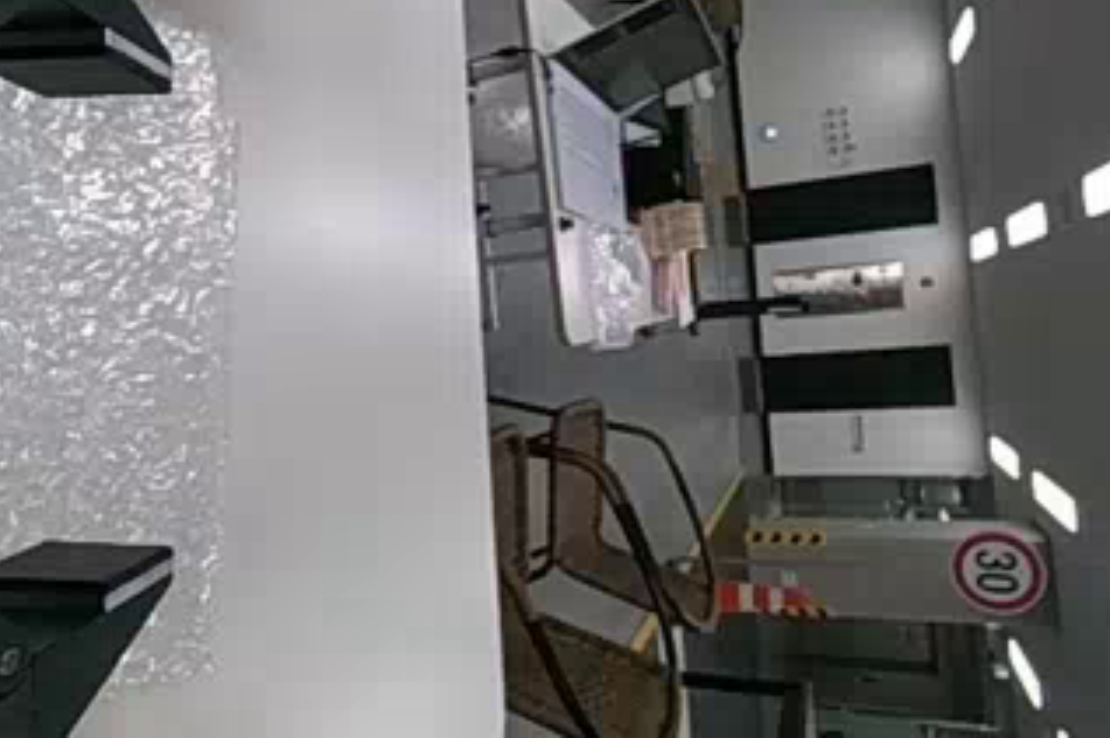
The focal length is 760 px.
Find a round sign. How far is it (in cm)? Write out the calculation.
Position in the image: (1003, 575)
Edges: (999, 533), (999, 613)
Span in the image = 613 - 533 = 80 px
Actual span: about 43.0 cm
Distance = focal length * actual span / span in the image = 760 * 43.0 / 80 = 408.5 cm
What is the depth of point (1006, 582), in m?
4.07
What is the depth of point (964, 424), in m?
7.09
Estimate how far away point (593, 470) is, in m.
1.67
